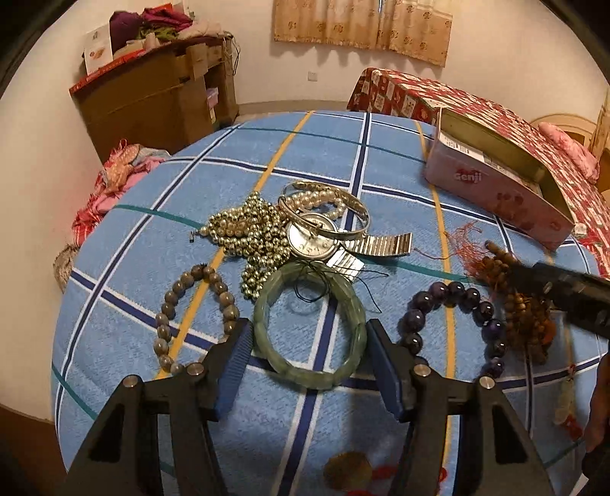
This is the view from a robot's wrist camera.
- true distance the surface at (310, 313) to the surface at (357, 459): 0.084 metres.
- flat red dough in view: No.
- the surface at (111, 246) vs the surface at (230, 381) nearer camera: The surface at (230, 381).
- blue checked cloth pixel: (328, 164)
